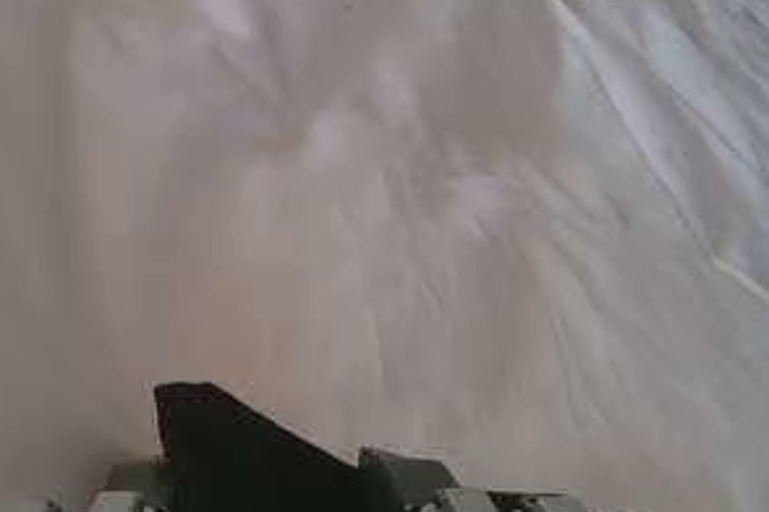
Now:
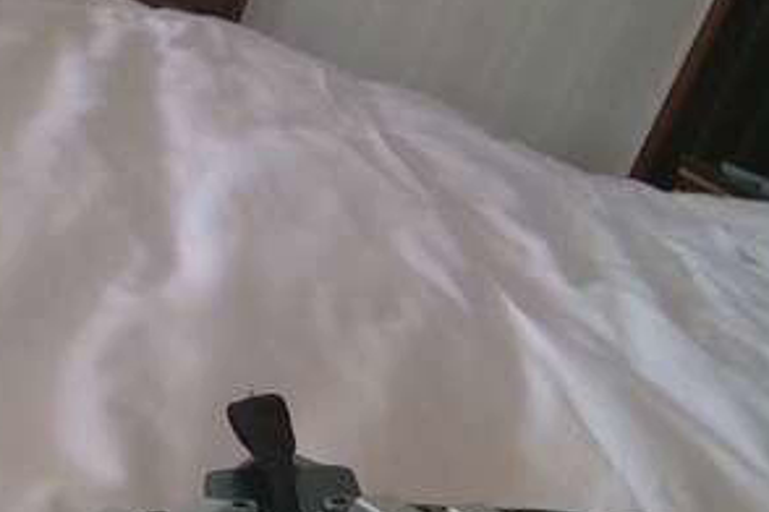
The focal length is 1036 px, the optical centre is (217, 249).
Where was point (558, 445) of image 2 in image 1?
[582, 111]
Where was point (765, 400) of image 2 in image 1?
[755, 116]
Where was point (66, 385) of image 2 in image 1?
out of view
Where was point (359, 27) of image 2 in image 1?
out of view
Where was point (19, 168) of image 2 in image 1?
out of view
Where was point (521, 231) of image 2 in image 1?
out of view
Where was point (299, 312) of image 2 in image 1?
out of view
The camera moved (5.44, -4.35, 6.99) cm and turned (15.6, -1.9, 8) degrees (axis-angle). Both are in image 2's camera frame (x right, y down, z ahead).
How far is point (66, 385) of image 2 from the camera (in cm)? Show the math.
In image 1: out of view, so can't triangulate
Depth by eye ~ 37.0 cm
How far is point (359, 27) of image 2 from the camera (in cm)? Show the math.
In image 1: out of view, so can't triangulate
Depth by eye ~ 341.5 cm
